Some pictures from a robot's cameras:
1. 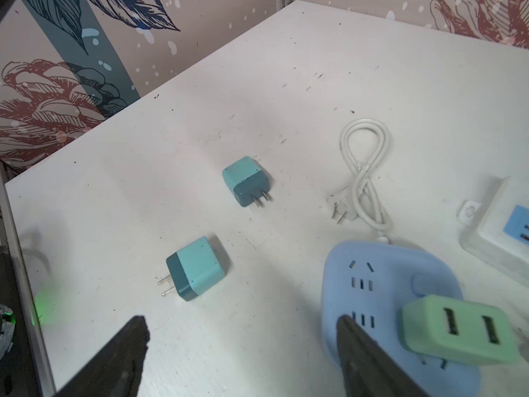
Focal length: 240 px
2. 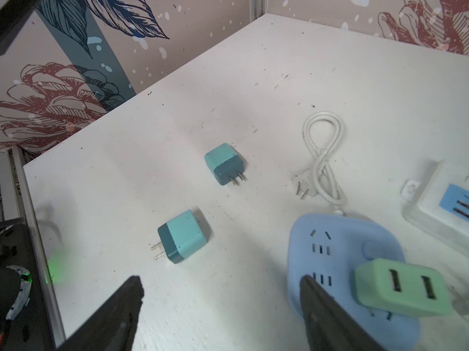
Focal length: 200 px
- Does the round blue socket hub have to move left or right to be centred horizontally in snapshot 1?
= left
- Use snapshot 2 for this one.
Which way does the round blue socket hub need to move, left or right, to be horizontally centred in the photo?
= left
